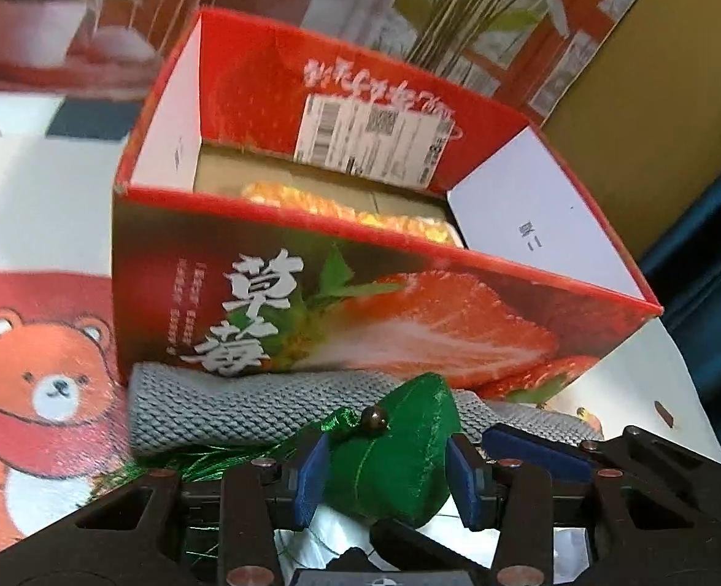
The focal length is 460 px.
[INFO] strawberry box in frame: Yes
